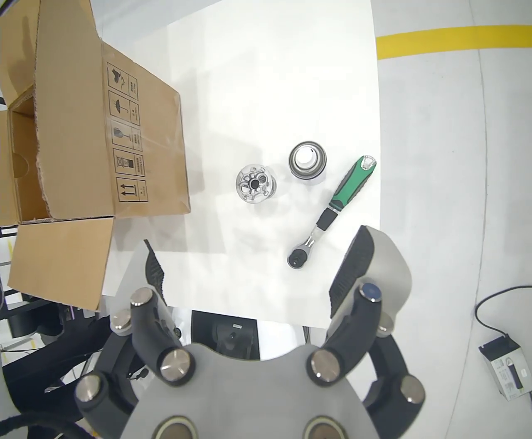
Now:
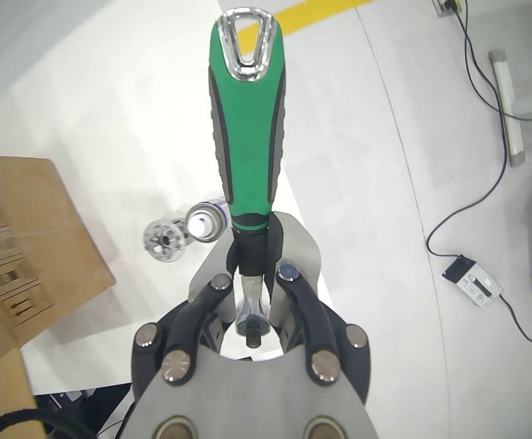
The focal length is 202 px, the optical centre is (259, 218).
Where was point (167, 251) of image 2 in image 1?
[253, 192]
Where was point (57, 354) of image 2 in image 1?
[112, 257]
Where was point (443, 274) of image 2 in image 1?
[480, 347]
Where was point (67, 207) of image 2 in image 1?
[179, 135]
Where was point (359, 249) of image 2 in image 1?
hidden
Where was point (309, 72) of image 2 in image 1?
[409, 94]
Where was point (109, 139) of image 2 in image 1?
[233, 90]
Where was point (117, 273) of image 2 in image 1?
[193, 205]
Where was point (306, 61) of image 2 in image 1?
[410, 83]
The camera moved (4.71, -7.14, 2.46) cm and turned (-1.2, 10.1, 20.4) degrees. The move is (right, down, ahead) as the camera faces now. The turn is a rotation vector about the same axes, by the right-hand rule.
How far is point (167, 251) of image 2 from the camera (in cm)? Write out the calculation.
Match in image 1: (253, 192)
Lens distortion: small
Without the rotation = (253, 192) rotated by (1.2, -10.1, -20.4) degrees = (208, 197)
Parallax in y = 197 - 251 = -54 px
Pixels from centre = 197 - 218 = -21 px
Depth = (focal length · move down - pixels from centre · move ahead) / parallax = (202 · (-7.14) - (-21) · 2.46) / (-54) = (-1442.28 - (-51.66)) / (-54) = -1390.62 / (-54) = 25.8 cm
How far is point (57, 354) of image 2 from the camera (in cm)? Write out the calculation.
Match in image 1: (112, 257)
Lens distortion: too large to triangulate
Depth by eye ≈ 40.9 cm
